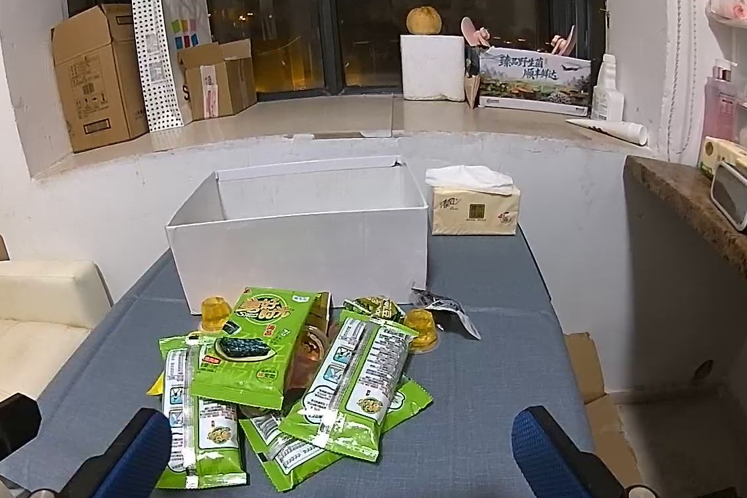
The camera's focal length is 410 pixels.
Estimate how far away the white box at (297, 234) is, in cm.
44.8
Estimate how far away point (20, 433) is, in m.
0.115
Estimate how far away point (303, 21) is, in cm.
104.8
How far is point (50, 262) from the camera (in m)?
0.941
